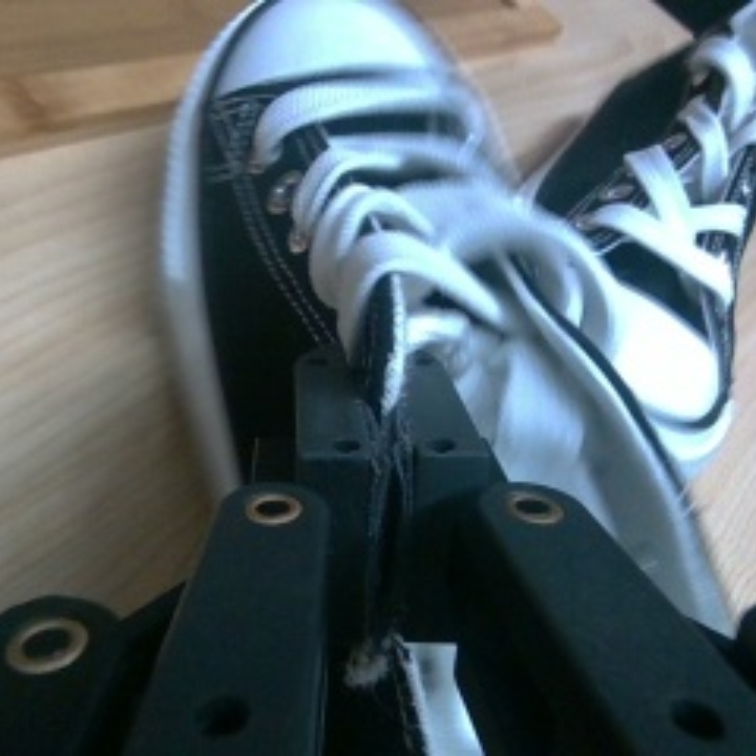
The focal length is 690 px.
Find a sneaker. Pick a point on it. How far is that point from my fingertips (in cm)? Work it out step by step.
Where the fingertips would meet: pixel (357, 424), depth ~ 11.4 cm
Sneaker: pixel (653, 181), depth ~ 20.4 cm
Ahead = object depth - fingertip depth = 20.4 - 11.4 = 9.0 cm
Right of the fingertips ~ 9.6 cm
Down from the fingertips ~ -6.7 cm
Total distance = sqrt(ahead**2 + right**2 + down**2) = sqrt(9.0**2 + 9.6**2 + (-6.7)**2) = 14.8 cm
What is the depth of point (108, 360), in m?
0.18
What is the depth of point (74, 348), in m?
0.17
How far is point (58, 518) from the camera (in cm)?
15.1
